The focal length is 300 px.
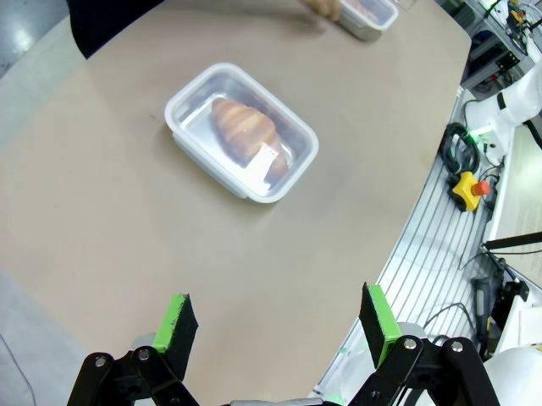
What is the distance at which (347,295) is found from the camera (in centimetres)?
45.5

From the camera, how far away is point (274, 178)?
45.1 cm

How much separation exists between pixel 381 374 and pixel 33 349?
46.5cm

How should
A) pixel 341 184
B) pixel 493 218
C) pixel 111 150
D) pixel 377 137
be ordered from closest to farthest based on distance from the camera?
pixel 111 150 < pixel 341 184 < pixel 377 137 < pixel 493 218

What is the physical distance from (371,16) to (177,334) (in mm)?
715

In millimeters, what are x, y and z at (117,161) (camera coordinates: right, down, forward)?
(-225, -81, 386)

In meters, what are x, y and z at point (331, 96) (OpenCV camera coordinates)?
(0.097, -0.219, 0.510)

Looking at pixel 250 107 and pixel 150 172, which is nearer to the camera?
pixel 150 172

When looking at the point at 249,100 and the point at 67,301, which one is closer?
the point at 67,301

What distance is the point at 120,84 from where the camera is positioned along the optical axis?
40.1 cm

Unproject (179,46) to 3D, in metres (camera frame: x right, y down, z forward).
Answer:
(-0.164, -0.289, 0.440)

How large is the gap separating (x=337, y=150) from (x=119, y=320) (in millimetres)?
420

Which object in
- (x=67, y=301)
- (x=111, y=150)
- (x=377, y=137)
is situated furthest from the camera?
(x=377, y=137)

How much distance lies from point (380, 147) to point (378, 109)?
0.082 m

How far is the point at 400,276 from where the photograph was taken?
0.618m

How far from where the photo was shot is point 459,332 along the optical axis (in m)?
0.639

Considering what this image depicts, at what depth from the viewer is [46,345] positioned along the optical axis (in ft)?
1.046

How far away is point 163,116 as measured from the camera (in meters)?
0.415

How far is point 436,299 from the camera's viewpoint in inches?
25.06

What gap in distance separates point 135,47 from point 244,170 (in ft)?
0.937

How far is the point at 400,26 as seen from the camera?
61.9cm

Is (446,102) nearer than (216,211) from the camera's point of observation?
No

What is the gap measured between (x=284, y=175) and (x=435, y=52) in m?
0.578
